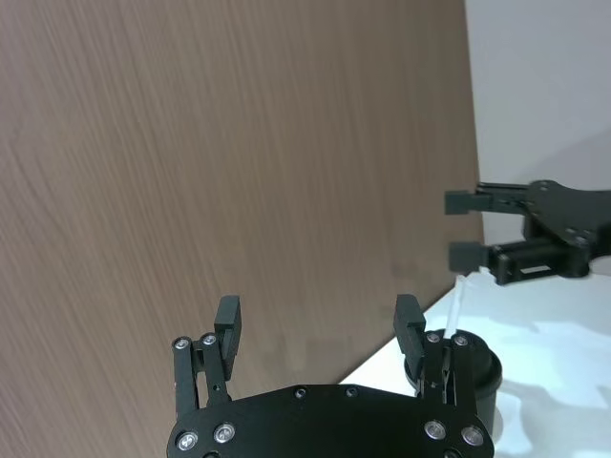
sensor-to-cup at pixel (482,367) distance: 33.4 cm
depth to point (280,211): 42.5 cm
point (439,410) depth estimate: 12.1 cm
shallower of point (263,202) and point (126,45): point (126,45)
distance from the cup at pixel (482,367) to point (225,204): 28.5 cm
farther one between point (304,213) and point (225,204): point (304,213)
